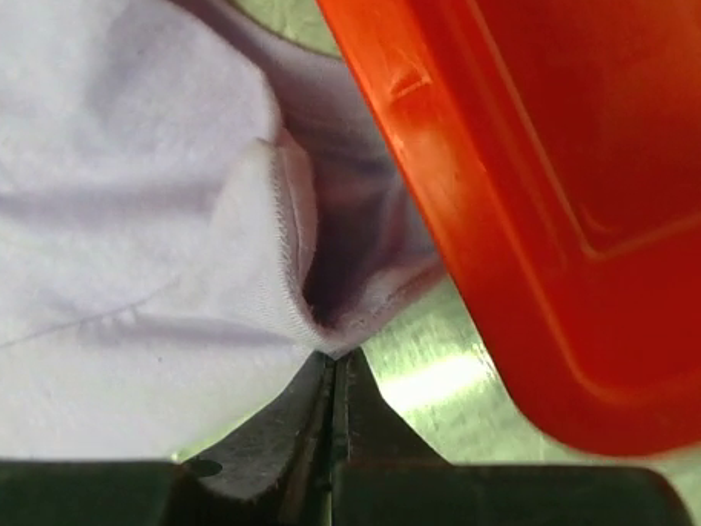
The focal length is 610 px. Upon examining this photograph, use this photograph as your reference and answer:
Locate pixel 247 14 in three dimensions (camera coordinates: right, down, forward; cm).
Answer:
(-3.1, -7.5, 18.5)

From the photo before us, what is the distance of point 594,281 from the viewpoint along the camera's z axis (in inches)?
6.01

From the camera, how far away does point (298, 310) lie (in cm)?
16.0

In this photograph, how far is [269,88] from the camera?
0.582 ft

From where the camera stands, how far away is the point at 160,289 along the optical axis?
0.677 feet

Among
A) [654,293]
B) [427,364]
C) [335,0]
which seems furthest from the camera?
[427,364]

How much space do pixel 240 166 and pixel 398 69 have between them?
77 mm

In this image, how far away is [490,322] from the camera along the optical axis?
0.110m

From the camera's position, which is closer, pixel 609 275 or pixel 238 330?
pixel 609 275

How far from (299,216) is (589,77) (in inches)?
3.29

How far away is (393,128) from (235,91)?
88 mm

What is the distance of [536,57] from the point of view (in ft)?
0.516

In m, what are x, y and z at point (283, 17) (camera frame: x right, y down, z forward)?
(-0.020, -0.073, 0.182)

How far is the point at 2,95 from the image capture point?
0.659 ft

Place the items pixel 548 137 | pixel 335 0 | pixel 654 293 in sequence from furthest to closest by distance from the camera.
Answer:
pixel 548 137, pixel 654 293, pixel 335 0

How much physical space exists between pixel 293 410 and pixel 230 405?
117 mm

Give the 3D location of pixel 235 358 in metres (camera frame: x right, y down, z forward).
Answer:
(-0.039, 0.032, 0.202)

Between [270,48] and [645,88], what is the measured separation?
4.08 inches

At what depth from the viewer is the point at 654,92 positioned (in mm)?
153

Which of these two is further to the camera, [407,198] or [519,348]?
[407,198]

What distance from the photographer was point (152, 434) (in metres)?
0.225

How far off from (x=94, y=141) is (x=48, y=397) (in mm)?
106

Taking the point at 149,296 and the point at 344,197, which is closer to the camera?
the point at 344,197
